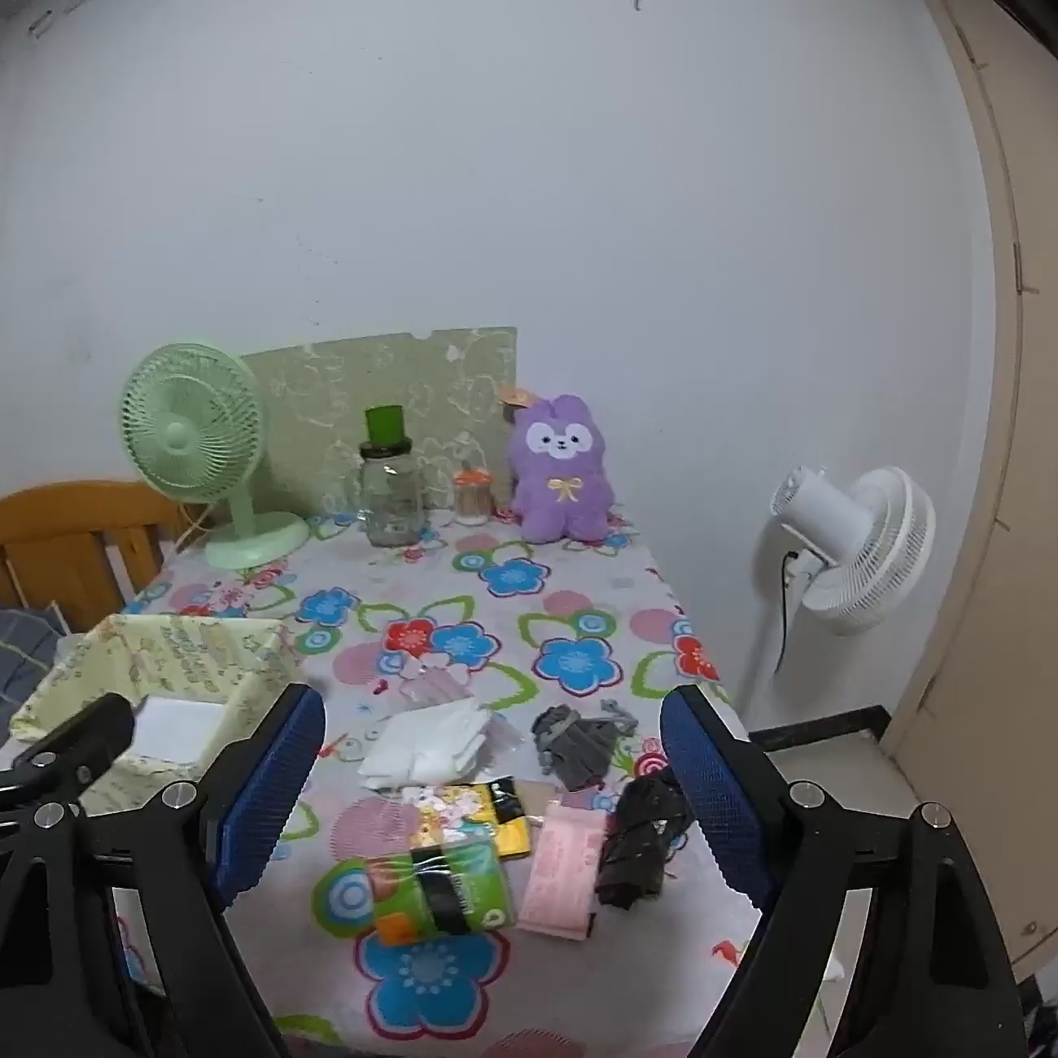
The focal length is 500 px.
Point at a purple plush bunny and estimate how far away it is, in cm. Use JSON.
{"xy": [556, 446], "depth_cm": 67.2}
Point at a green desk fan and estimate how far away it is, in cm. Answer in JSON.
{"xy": [190, 405], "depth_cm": 50.8}
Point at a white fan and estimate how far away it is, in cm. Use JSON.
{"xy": [867, 534], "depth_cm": 60.6}
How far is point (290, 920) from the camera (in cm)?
22.7
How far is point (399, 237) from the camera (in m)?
0.625
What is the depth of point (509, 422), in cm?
75.9
